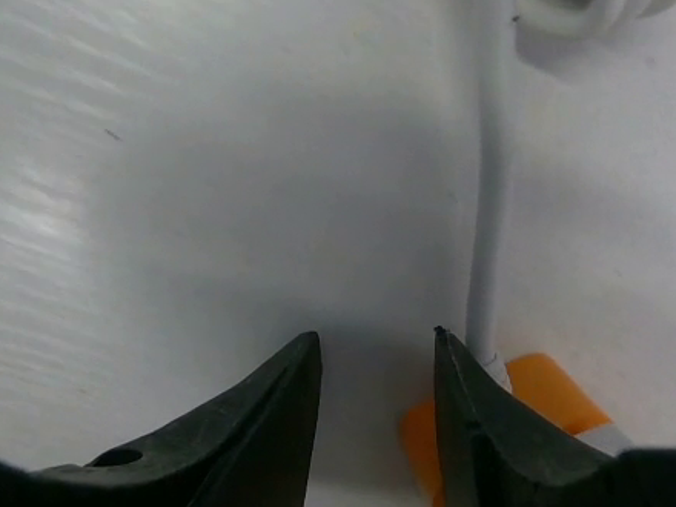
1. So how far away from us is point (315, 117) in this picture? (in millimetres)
About 135 millimetres.
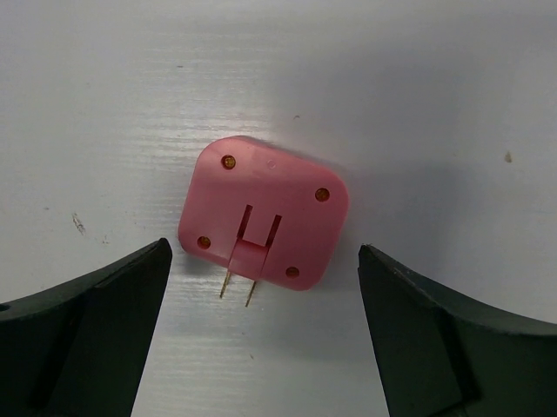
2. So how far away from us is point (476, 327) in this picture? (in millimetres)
About 65 millimetres.
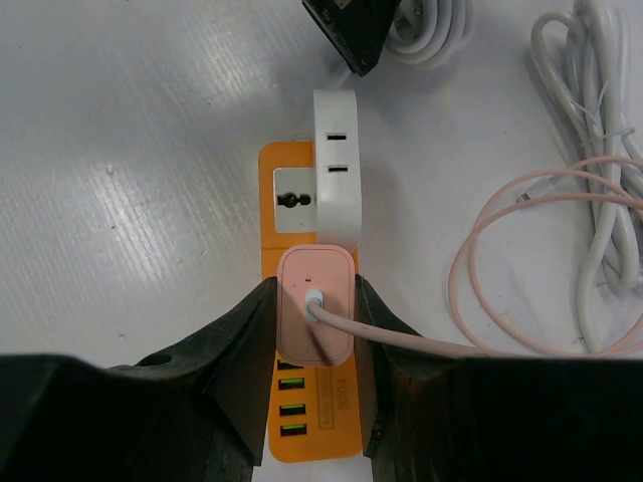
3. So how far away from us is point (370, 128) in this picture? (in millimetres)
About 241 millimetres.
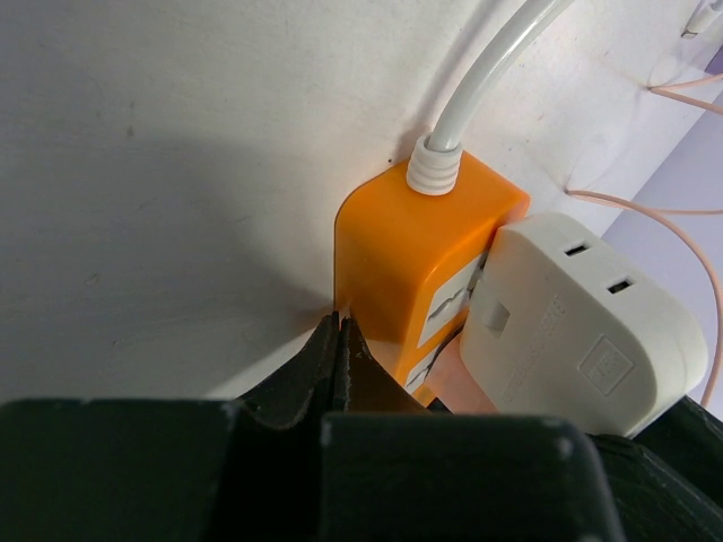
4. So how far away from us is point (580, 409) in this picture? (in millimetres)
About 116 millimetres.
